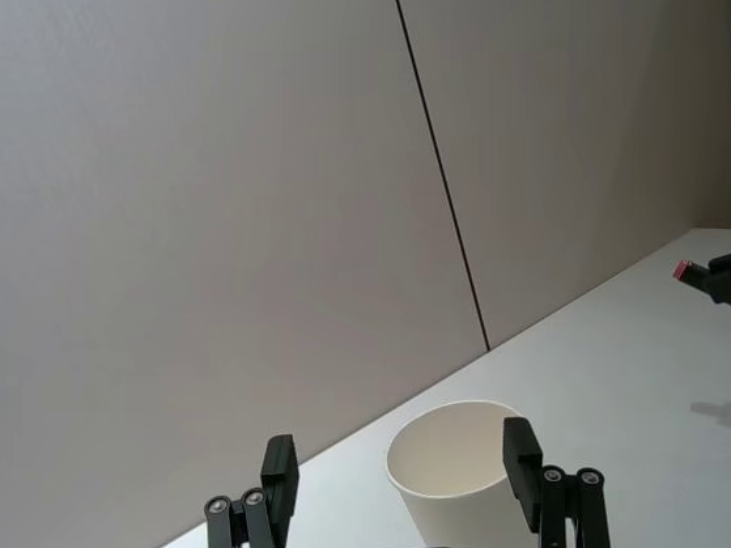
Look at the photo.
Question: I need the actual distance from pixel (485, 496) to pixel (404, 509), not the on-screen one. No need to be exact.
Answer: Looks like 18 centimeters.

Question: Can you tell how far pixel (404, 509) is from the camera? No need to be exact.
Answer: Estimated at 42 centimeters.

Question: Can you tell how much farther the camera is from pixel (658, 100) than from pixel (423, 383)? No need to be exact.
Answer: Close to 10 centimeters.

